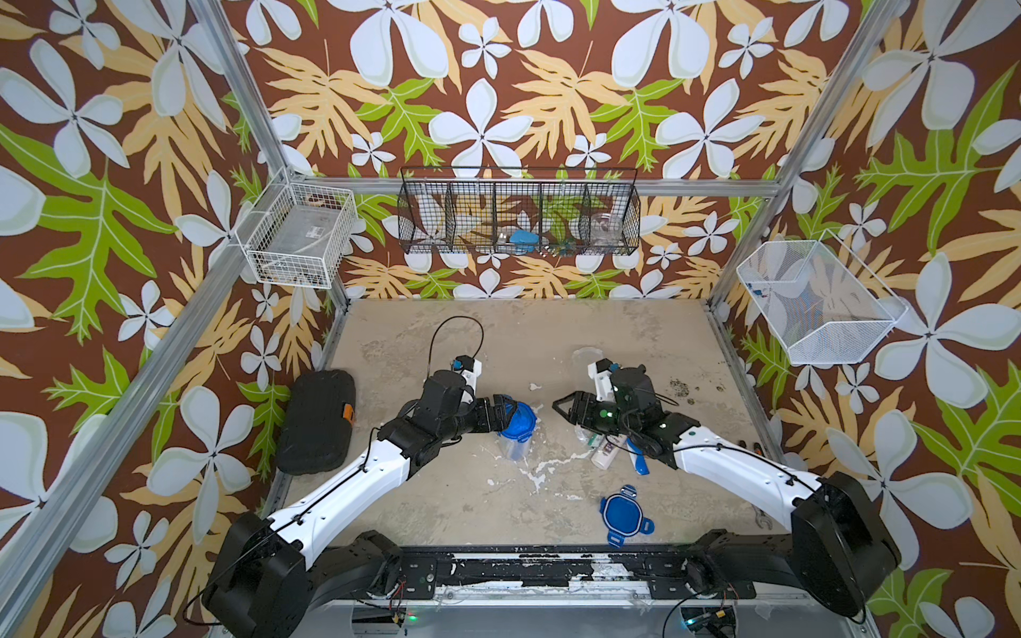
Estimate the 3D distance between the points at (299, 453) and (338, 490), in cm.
45.3
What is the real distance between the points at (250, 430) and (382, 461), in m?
0.48
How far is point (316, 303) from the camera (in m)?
1.13
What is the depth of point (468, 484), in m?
0.88
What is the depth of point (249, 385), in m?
0.83
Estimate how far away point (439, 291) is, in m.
1.25
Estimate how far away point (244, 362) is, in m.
0.81
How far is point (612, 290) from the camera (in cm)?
124.6
